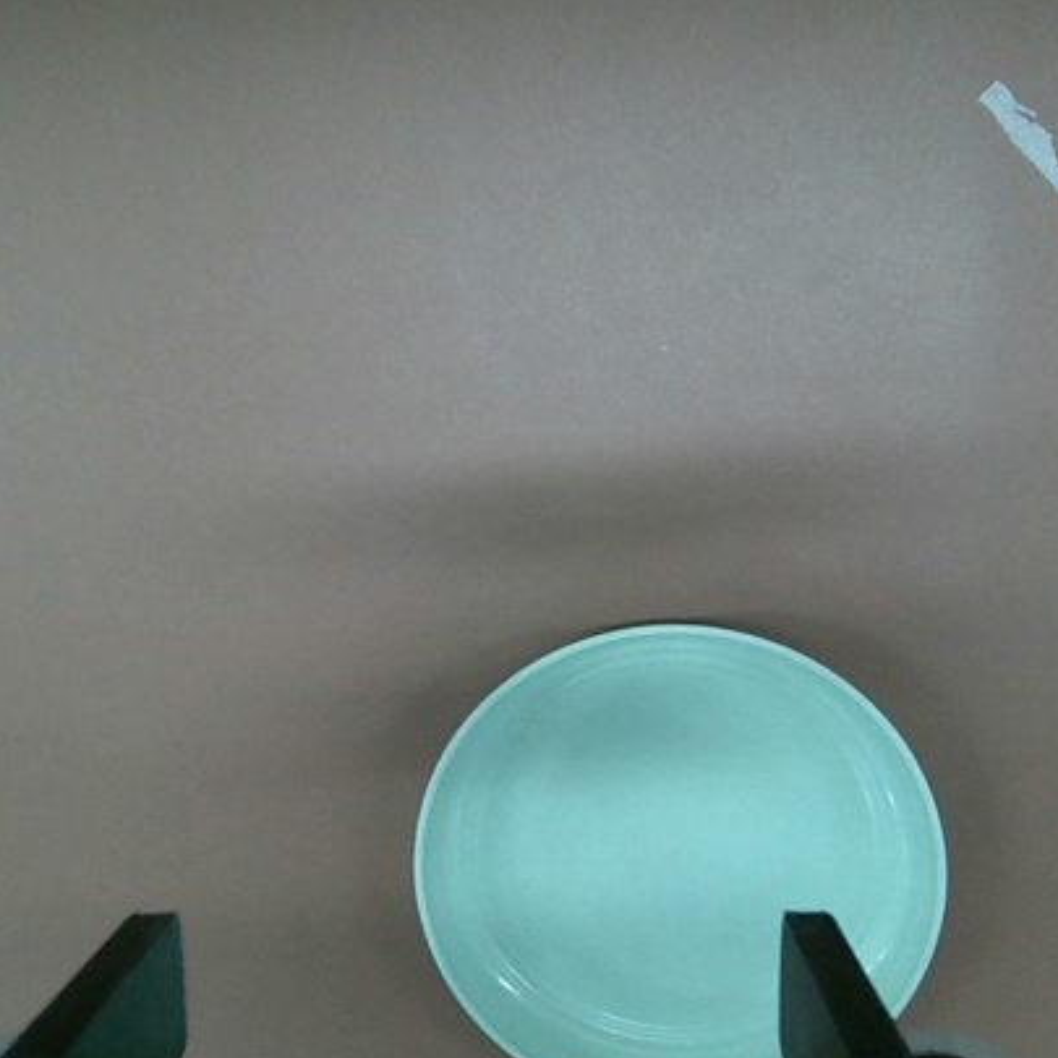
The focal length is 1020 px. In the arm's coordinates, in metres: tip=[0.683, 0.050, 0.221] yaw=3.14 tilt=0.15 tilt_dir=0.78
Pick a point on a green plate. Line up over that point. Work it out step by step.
Green plate: pixel (672, 787)
Where the gripper would land: (587, 597)
Offset right in the picture ≈ 0.033 m
Offset up in the picture ≈ -0.075 m
Picture right, in the arm's axes = (cos(yaw), sin(yaw)) = (cos(3.14), sin(3.14)) = (-1.000, 0.002)
Picture up, in the arm's axes = (-sin(yaw), cos(yaw)) = (-0.002, -1.000)
Move = offset right × picture right + offset up × picture up = 0.033 × (-1.000, 0.002) + (-0.075) × (-0.002, -1.000) = (-0.033, 0.075) m
Target = tip + move = (0.683, 0.050) + (-0.033, 0.075) = (0.650, 0.125) m
Distance to move = √((-0.033)² + 0.075²) = 0.082 m
Lined up before moving (within 0.02 m)? 0.082 ≥ 0.02, so no
